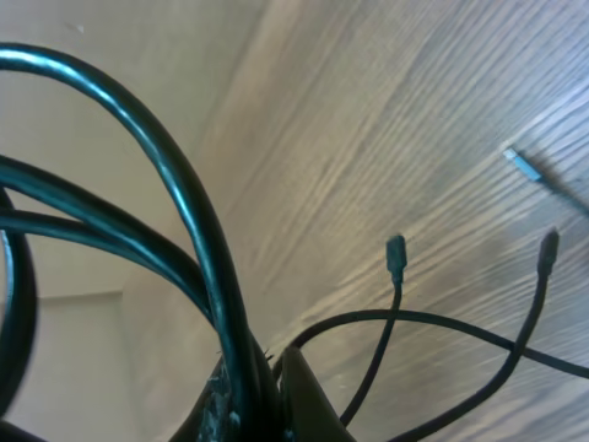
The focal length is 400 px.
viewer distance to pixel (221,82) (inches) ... 24.9
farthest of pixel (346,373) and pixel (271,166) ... pixel (271,166)
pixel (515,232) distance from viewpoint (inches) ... 12.3
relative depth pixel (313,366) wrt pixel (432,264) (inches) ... 4.8
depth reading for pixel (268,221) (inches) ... 21.8
